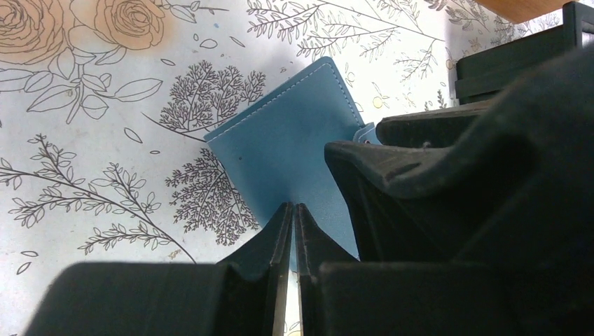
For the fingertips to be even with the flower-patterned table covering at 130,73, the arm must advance 1.3 inches.
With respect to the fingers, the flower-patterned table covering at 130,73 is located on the left.
